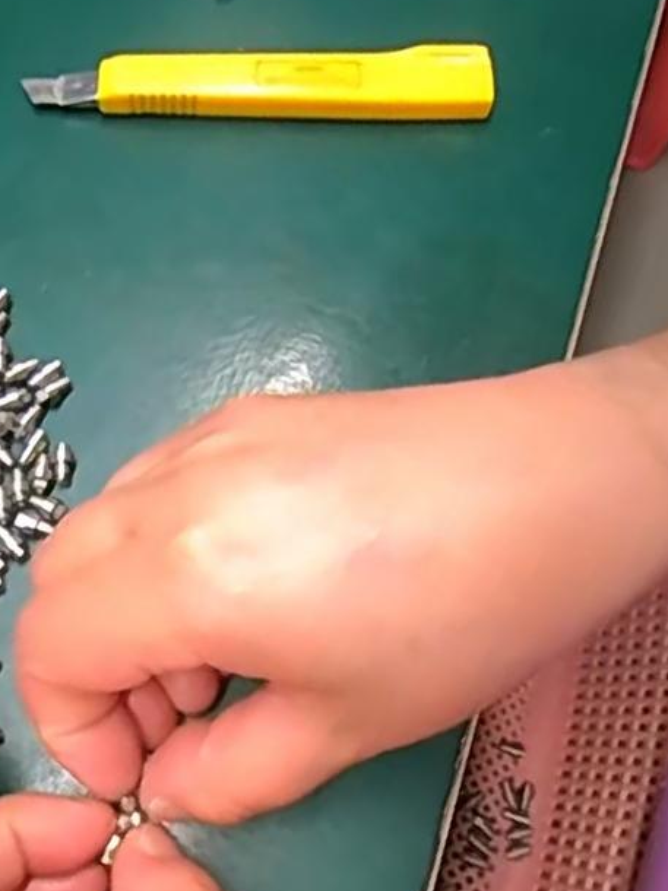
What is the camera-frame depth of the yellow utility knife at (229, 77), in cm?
27.8
